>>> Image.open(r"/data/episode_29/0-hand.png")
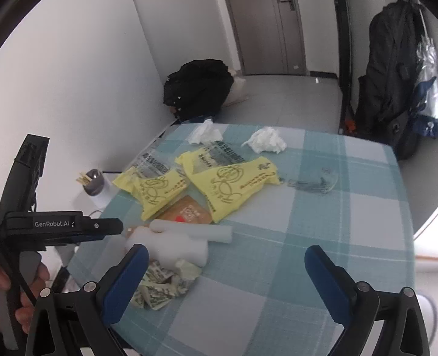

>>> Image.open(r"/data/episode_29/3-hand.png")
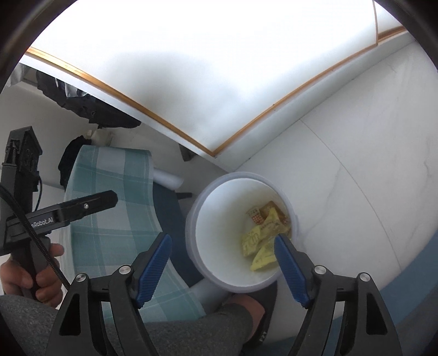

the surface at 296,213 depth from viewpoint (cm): 41.8
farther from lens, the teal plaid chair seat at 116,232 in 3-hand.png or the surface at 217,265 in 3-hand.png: surface at 217,265 in 3-hand.png
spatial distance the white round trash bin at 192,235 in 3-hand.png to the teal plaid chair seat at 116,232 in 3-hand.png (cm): 14.7
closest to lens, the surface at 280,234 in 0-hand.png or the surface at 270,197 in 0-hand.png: surface at 280,234 in 0-hand.png
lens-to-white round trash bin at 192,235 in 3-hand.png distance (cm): 30.2
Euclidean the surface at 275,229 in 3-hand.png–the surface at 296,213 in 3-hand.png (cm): 9.7
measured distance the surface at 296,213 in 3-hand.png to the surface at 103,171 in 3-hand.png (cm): 48.4
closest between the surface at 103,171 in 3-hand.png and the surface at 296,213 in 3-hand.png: surface at 103,171 in 3-hand.png
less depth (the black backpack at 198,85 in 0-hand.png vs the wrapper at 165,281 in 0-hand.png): wrapper
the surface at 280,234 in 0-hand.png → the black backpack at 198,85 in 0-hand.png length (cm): 102.6
